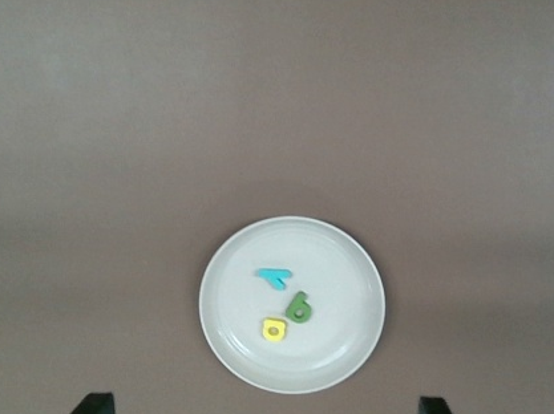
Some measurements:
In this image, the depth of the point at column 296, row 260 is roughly 55.7 cm.
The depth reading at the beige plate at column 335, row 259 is 55.2 cm.
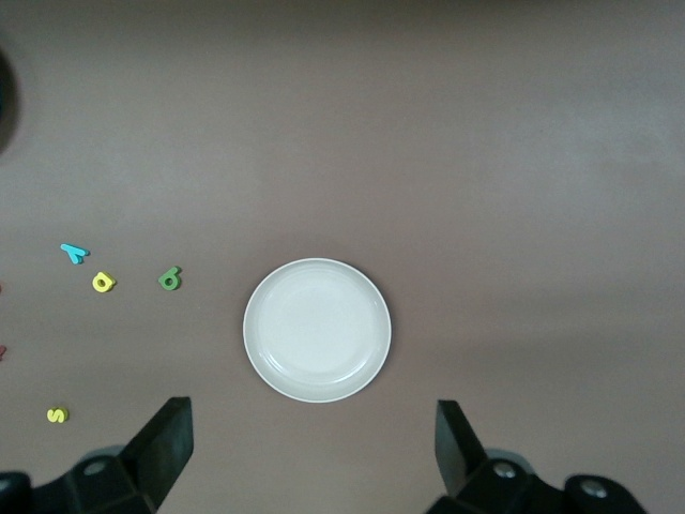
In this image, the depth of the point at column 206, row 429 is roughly 59.7 cm.
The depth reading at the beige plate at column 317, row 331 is 57.4 cm.
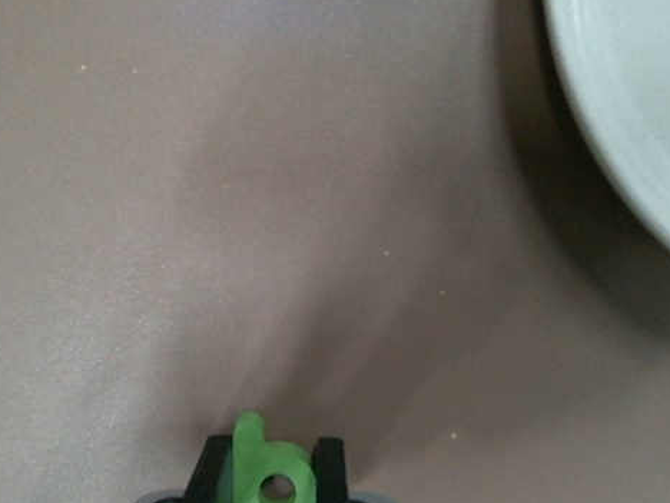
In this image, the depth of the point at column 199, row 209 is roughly 15.7 cm.
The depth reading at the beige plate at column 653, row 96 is 15.8 cm.
